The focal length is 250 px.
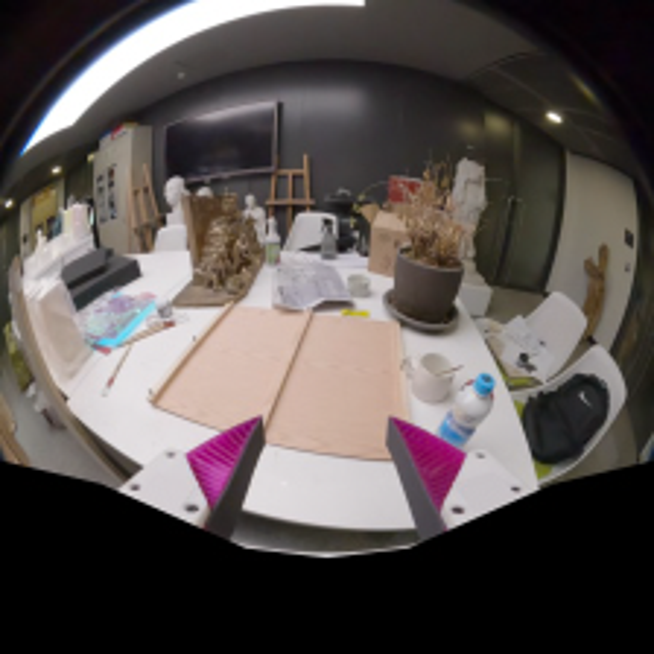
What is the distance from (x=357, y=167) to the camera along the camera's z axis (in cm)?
227.1

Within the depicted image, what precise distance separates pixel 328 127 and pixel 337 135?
14.0cm

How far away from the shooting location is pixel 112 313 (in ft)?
2.223

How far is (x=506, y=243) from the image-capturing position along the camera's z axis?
268.8 centimetres

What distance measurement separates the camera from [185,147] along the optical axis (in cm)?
199.7

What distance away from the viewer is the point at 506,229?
8.450 ft

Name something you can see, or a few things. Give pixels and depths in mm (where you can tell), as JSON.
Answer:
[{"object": "clear water bottle", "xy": [468, 407]}, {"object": "brown model-like structure", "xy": [211, 249], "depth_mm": 875}, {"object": "white chair", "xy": [54, 328]}, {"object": "black bag", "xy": [570, 410]}, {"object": "crumpled clear plastic bag", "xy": [310, 281]}, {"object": "white cup", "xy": [433, 375]}]

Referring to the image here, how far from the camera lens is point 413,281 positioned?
0.710 m

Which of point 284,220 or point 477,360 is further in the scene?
point 284,220

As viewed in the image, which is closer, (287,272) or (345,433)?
(345,433)

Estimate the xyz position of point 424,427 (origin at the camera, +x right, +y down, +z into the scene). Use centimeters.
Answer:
(19.7, 21.0, 46.8)

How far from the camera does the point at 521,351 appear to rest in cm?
109.4

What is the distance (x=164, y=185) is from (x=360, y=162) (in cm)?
235.9

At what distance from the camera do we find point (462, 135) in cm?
192.0

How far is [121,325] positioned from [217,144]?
96.95 inches

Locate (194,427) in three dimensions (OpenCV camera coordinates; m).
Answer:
(-0.275, 0.209, 0.438)

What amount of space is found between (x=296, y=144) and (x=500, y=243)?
9.207 feet

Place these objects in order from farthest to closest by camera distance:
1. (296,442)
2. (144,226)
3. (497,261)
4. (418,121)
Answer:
(497,261) → (144,226) → (418,121) → (296,442)
